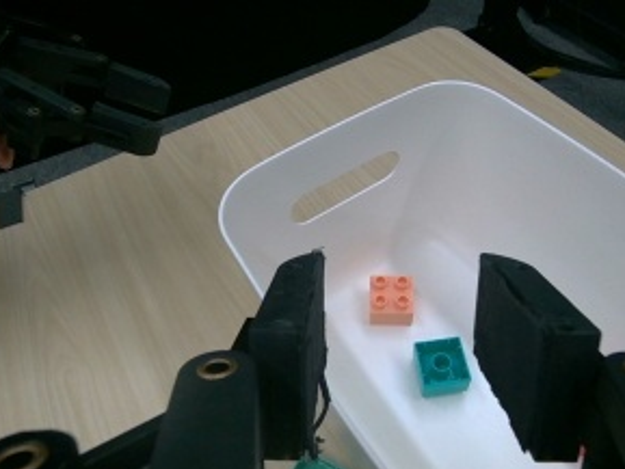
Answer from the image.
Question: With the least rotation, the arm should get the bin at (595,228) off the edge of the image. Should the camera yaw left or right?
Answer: left

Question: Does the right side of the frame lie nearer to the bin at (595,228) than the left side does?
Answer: yes

